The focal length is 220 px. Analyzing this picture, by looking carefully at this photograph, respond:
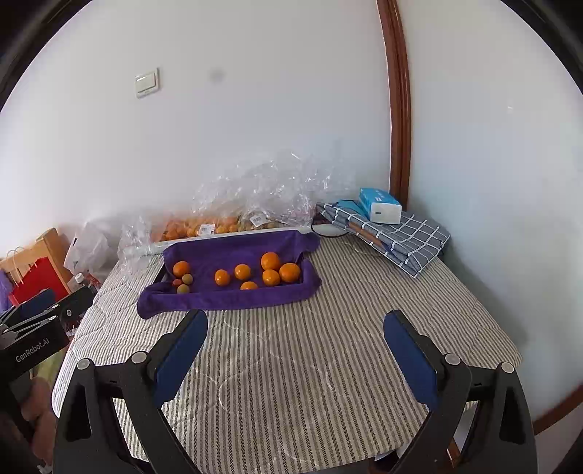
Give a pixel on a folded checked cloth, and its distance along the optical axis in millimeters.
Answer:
(397, 237), 492 millimeters

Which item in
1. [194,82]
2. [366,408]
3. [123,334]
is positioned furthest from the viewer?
[194,82]

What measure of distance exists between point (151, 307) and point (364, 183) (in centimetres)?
72.3

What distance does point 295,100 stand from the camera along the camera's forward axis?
0.564 metres

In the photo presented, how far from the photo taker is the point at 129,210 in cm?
63.0

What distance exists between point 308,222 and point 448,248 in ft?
1.354

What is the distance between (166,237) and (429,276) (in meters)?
0.701

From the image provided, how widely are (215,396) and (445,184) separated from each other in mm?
705

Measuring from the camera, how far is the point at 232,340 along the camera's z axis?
333 millimetres

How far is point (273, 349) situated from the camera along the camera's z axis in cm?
31.6

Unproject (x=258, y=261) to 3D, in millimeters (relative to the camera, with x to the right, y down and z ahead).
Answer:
(-84, 30, 500)

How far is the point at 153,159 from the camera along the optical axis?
572 millimetres

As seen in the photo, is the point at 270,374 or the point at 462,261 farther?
the point at 462,261

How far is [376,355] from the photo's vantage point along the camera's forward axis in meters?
0.291

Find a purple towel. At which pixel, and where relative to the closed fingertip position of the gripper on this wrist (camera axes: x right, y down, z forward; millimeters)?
(233,252), offset (-155, -27, 411)

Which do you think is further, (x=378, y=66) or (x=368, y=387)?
(x=378, y=66)

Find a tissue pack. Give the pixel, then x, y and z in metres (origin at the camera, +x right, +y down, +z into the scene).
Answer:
[379,206], at (0.214, -0.107, 0.542)

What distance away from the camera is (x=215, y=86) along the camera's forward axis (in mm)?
502

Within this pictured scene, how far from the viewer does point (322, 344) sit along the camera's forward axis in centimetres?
32.0

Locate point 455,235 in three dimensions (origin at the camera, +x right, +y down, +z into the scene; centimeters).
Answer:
(43.8, -3.5, 50.5)
